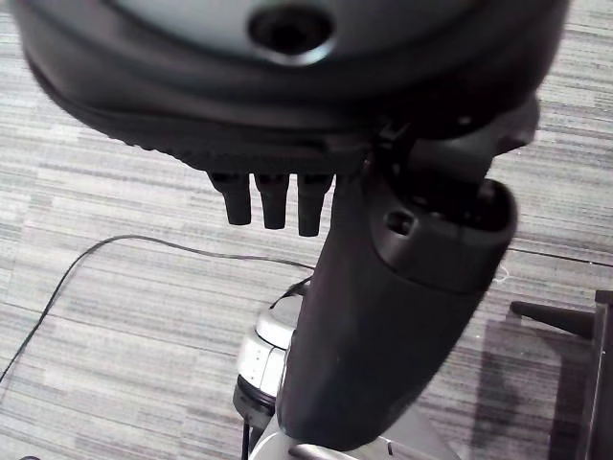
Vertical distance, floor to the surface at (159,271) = 535 mm.
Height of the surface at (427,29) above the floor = 569 mm.
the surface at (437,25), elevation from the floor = 570 mm.
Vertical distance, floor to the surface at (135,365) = 0 mm.
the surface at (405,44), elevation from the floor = 567 mm.
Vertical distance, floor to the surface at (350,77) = 563 mm.
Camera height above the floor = 605 mm.
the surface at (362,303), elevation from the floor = 0 mm.
